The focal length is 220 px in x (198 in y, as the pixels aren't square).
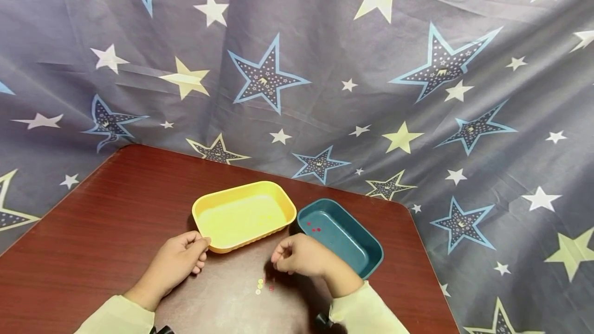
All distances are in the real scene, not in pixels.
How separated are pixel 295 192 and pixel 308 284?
31.7 cm

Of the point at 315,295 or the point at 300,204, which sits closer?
the point at 315,295

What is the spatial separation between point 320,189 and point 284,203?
8.40 inches

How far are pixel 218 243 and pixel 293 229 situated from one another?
20.4cm

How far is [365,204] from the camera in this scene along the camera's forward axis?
820 millimetres

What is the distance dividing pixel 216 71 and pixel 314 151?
358 millimetres

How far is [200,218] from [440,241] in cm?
71.3

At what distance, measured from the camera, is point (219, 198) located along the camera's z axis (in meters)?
0.584

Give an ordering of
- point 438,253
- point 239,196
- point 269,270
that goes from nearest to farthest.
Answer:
point 269,270, point 239,196, point 438,253

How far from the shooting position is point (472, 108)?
0.559 meters

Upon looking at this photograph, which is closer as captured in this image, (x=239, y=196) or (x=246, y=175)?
(x=239, y=196)

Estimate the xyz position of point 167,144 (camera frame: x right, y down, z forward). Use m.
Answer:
(-0.423, -0.080, 0.703)

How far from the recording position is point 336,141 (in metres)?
0.664

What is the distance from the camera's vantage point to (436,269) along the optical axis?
68.8cm

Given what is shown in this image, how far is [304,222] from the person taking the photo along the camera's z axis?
0.661 meters

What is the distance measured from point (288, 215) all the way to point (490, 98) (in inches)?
23.68

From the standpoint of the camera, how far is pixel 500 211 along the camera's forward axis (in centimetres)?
57.5

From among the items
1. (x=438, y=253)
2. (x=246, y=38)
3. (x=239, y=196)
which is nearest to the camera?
(x=246, y=38)

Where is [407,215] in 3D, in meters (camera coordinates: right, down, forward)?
(0.395, 0.203, 0.845)

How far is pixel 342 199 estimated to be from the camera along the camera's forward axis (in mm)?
792

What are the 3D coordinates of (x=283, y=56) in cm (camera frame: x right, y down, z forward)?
(-4.1, -26.5, 48.4)

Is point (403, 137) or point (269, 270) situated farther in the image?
point (403, 137)

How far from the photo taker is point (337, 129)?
61.5 centimetres
